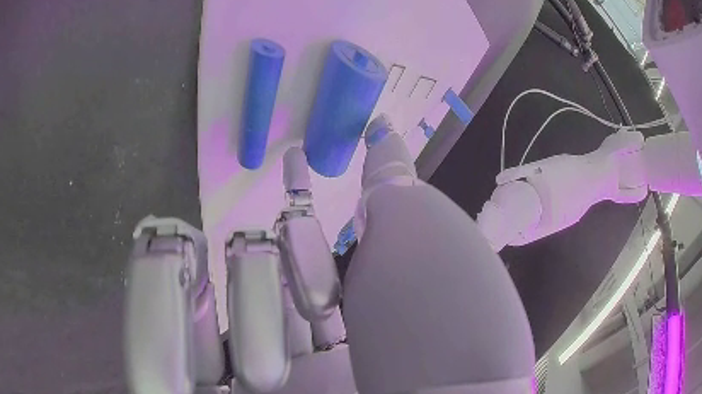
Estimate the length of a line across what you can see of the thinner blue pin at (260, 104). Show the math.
True size ≈ 5.0 cm
Opposite edges: (253, 169), (268, 41)
Size in pixels = √((268 − 253)² + (169 − 41)²) = 129 px
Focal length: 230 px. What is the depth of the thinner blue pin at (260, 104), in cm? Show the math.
Depth = focal length × true size ÷ size in pixels = 230 × 5.0 ÷ 129 = 8.9 cm
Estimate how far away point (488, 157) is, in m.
0.688
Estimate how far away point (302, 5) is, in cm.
8.4
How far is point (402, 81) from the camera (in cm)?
15.9
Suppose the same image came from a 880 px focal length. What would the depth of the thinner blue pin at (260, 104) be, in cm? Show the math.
Depth = focal length × true size ÷ size in pixels = 880 × 5.0 ÷ 129 = 34.1 cm
